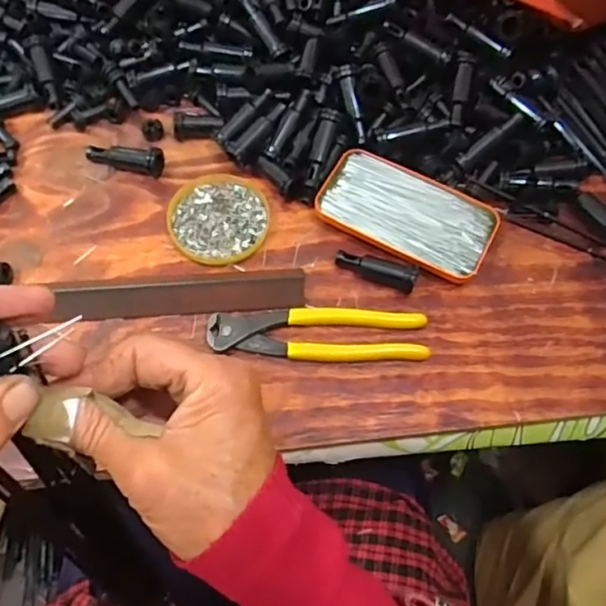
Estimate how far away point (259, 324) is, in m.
0.438
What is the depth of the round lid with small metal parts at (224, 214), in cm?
48.9
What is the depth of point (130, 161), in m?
0.501
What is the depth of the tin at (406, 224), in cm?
48.7
